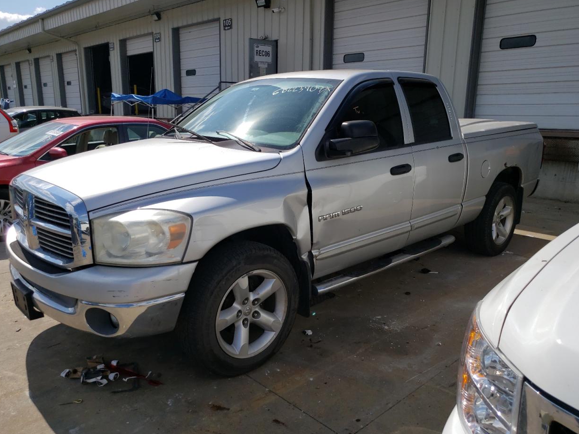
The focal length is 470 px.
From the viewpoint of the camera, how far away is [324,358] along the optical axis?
10.8 ft

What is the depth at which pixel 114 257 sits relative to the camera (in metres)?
2.54

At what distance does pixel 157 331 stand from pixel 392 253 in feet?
8.16

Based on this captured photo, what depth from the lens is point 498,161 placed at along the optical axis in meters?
4.95

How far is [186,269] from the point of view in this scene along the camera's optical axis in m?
2.60

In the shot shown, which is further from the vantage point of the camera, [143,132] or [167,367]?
[143,132]

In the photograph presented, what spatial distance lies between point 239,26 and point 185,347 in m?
12.1

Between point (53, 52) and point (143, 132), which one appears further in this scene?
point (53, 52)

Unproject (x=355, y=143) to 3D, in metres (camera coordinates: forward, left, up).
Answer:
(3.27, -0.46, 0.51)

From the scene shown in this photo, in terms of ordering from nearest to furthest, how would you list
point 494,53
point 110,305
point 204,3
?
point 110,305, point 494,53, point 204,3

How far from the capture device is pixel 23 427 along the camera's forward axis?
8.52 feet

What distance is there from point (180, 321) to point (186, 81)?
14.0m

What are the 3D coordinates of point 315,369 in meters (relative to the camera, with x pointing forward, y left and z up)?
(3.17, -0.17, -1.02)

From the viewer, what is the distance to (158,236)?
2516 mm

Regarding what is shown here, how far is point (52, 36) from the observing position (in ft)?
67.8

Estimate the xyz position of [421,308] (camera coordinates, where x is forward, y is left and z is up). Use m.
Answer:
(4.12, -1.15, -0.80)

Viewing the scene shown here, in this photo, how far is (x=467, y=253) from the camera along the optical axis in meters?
5.57

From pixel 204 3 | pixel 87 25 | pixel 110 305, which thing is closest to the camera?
pixel 110 305

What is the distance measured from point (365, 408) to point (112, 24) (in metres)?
18.8

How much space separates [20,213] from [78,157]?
54cm

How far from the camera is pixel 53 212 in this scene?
276cm

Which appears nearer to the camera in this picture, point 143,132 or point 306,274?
point 306,274

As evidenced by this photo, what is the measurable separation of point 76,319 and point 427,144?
121 inches
